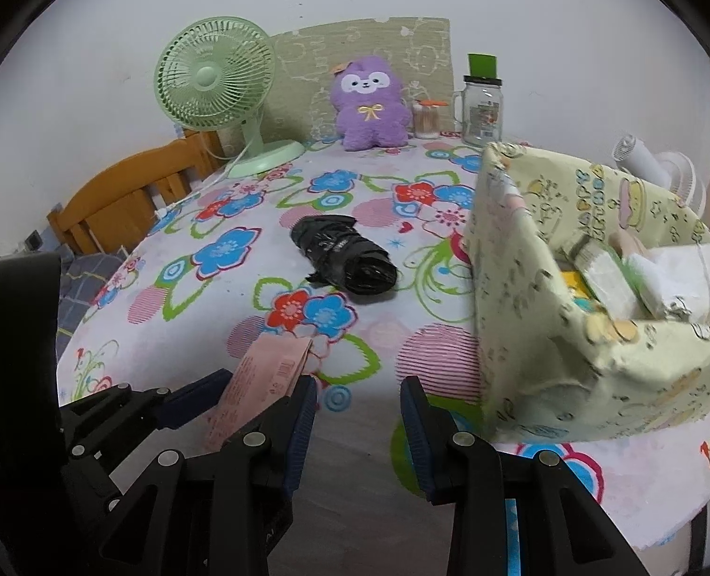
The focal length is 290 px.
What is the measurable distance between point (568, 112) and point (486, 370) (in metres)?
0.735

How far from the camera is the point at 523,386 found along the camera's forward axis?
0.078m

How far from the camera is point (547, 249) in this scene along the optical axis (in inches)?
2.95

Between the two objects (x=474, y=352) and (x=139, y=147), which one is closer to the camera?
(x=474, y=352)

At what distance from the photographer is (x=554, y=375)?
2.49 inches

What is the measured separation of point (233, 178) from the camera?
19.49 inches

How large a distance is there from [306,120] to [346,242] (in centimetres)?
51.8

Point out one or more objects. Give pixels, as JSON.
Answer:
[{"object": "pale yellow fabric box", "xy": [570, 290]}]

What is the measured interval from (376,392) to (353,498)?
0.201 feet

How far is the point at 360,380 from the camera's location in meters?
0.161

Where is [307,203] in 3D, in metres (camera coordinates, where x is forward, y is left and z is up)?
(0.343, 0.057, 0.105)

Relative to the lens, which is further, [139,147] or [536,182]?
[139,147]

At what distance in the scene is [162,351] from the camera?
0.199m

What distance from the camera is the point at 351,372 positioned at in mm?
166

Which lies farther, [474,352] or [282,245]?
[282,245]

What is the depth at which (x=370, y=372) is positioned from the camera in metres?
0.164

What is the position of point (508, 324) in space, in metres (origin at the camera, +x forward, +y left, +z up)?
(0.096, -0.057, -0.013)

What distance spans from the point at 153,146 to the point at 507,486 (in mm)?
922
